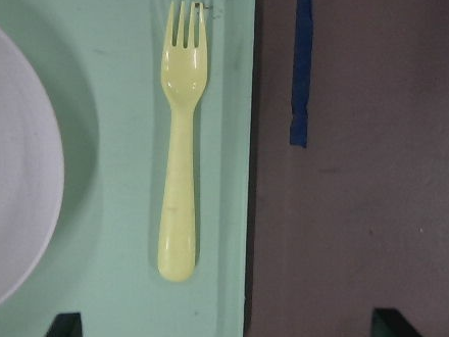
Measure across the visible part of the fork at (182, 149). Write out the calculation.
Physical span: about 15.6 cm
Opposite edges: (181, 280), (185, 9)
Apparent span = sqrt((185 - 181)^2 + (280 - 9)^2) = 271 px
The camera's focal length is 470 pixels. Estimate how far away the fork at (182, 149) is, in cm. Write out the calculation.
Depth = focal length * physical span / apparent span = 470 * 15.6 / 271 = 27.1 cm
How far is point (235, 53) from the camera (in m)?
0.263
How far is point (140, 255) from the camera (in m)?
0.282
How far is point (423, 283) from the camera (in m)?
0.294
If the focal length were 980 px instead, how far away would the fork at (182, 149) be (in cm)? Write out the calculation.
Depth = focal length * physical span / apparent span = 980 * 15.6 / 271 = 56.4 cm
